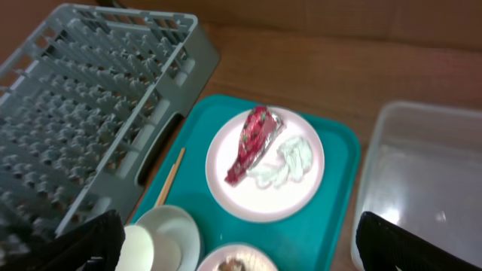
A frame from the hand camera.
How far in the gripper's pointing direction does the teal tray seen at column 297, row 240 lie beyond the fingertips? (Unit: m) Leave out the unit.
0.173
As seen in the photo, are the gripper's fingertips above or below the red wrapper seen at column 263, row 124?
below
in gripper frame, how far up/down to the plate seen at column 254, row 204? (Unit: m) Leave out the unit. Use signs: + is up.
-0.175
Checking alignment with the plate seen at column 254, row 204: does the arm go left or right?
right
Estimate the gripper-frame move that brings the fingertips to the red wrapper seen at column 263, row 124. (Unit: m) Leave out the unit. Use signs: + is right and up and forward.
(0.038, -0.076, 0.290)
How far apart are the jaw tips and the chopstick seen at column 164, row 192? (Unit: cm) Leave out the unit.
35.8
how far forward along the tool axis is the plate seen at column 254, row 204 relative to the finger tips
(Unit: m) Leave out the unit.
0.218
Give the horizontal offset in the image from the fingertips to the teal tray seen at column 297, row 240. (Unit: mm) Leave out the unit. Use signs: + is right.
79
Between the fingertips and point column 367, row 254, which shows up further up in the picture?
the fingertips
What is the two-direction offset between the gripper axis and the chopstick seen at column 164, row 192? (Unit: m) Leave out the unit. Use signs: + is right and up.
(-0.131, -0.195)
